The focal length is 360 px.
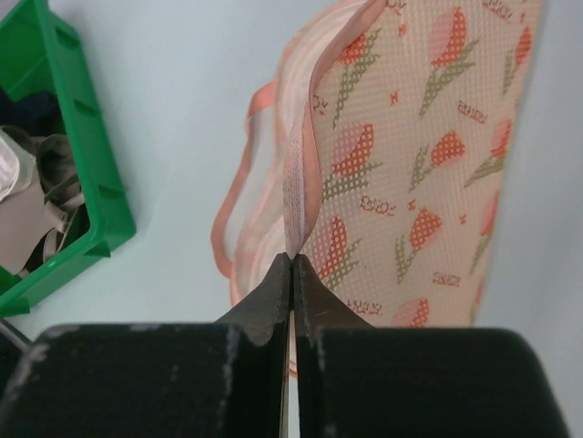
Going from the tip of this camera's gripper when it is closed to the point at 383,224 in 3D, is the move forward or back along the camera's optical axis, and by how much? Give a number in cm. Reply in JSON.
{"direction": "forward", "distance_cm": 6.4}

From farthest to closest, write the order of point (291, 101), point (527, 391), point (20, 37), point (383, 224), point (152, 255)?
point (20, 37)
point (152, 255)
point (291, 101)
point (383, 224)
point (527, 391)

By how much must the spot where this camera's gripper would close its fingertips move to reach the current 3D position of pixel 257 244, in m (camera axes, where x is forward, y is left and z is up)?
(0.159, 0.031, -0.007)

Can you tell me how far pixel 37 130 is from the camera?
45.2 cm

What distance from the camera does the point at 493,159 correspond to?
25.7 cm

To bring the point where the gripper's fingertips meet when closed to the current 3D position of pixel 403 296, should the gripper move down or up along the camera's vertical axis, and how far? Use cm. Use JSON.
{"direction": "down", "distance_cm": 3.4}

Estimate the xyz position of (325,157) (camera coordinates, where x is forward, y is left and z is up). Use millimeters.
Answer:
(193, -17, 32)

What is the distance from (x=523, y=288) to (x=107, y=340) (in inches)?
11.18

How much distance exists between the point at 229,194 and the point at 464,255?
0.729ft

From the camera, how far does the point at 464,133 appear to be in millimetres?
244

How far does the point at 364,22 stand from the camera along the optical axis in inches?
8.24

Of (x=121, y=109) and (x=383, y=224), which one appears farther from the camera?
(x=121, y=109)

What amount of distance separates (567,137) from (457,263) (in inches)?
4.86

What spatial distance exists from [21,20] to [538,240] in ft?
2.12

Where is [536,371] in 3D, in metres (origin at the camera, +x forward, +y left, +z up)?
(0.031, -0.022, -0.014)

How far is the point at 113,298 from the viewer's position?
399 mm

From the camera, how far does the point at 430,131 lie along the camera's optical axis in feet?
0.75

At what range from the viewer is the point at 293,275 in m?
0.12

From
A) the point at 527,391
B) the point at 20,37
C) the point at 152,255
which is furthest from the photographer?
the point at 20,37

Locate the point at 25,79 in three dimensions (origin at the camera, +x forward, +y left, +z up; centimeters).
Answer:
(53.5, 41.0, 20.5)

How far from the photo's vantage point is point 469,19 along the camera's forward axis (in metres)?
0.24

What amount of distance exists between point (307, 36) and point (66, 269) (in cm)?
35.2

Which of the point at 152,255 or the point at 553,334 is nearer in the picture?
the point at 553,334

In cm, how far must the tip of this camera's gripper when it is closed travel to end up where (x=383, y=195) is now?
8.9

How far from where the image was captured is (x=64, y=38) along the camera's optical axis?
0.47m

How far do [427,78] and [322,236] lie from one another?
5.00 inches

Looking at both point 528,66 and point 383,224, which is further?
point 528,66
